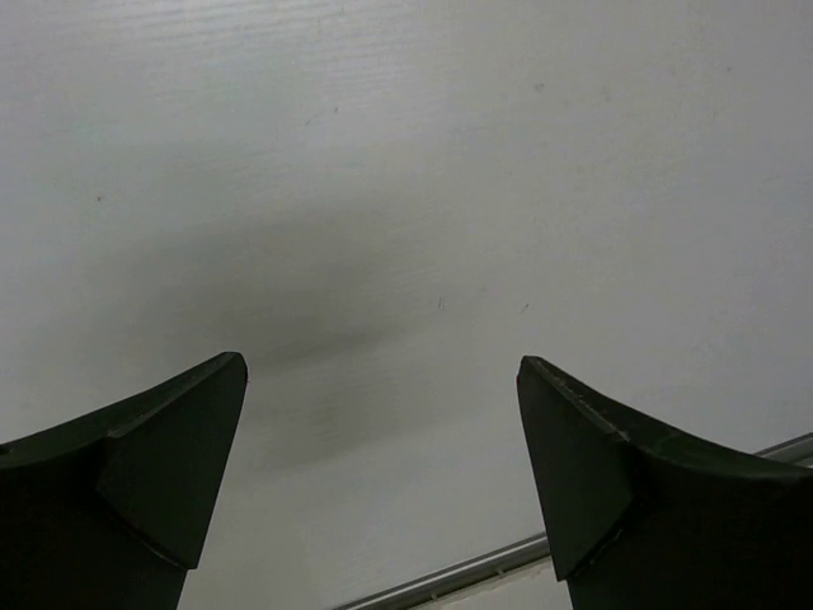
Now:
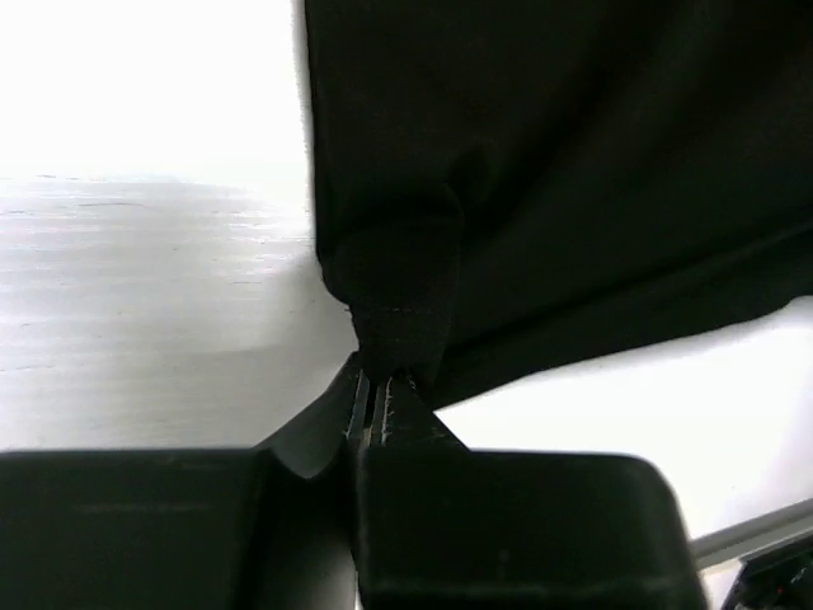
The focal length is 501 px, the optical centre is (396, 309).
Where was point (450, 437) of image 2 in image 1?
on the gripper
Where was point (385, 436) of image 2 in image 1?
on the gripper
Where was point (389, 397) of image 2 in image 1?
on the gripper
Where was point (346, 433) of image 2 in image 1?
on the gripper
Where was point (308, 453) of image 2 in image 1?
on the gripper
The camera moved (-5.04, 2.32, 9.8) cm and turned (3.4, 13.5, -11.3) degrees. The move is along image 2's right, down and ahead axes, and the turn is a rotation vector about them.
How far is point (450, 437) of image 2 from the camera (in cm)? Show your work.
Same point in image 1: it moves with the camera, so can't triangulate
Depth by eye ≈ 8.5 cm
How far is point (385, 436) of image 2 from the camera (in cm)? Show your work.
Same point in image 1: it moves with the camera, so can't triangulate
Depth by eye ≈ 8.4 cm
